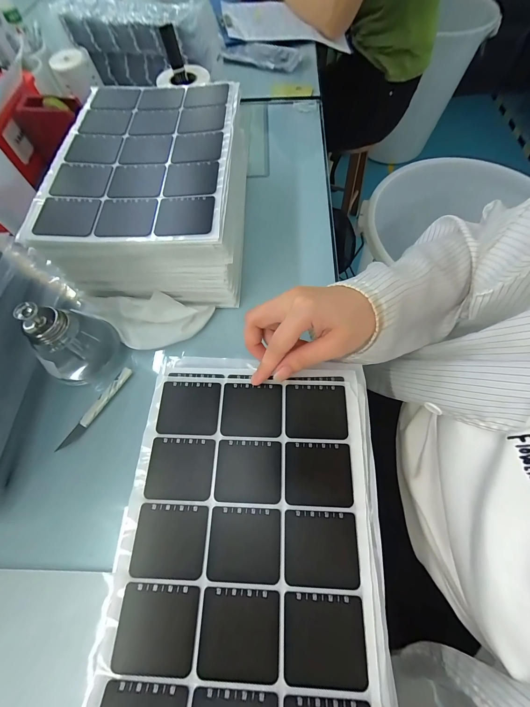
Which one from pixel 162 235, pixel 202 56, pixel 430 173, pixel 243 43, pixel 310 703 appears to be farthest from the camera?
pixel 430 173

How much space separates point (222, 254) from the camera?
0.944 ft

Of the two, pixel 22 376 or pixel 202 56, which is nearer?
pixel 22 376

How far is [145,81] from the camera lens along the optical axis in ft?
1.86

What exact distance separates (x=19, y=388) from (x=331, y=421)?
0.33 metres

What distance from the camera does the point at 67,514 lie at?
0.927ft

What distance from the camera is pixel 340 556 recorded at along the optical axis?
0.21 m

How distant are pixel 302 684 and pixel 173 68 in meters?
0.72

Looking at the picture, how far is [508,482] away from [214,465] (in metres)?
0.23

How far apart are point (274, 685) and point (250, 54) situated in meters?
0.98

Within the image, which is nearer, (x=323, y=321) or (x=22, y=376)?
(x=323, y=321)

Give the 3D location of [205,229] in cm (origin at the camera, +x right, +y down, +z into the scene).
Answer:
(-5.6, -11.9, 27.0)

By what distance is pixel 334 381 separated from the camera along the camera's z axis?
27.1cm

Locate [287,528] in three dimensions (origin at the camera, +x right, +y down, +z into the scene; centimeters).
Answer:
(1.8, 13.9, 22.5)

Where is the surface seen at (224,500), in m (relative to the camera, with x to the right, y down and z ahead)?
(-0.033, 0.121, 0.234)

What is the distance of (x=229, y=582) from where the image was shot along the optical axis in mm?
211

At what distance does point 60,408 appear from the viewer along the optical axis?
1.113 feet

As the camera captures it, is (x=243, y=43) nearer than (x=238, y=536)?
No

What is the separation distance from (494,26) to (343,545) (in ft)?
5.77

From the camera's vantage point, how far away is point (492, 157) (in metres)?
1.53

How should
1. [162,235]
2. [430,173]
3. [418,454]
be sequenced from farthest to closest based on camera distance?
1. [430,173]
2. [418,454]
3. [162,235]

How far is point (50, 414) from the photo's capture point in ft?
1.09

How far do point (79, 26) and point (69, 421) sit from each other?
0.70m
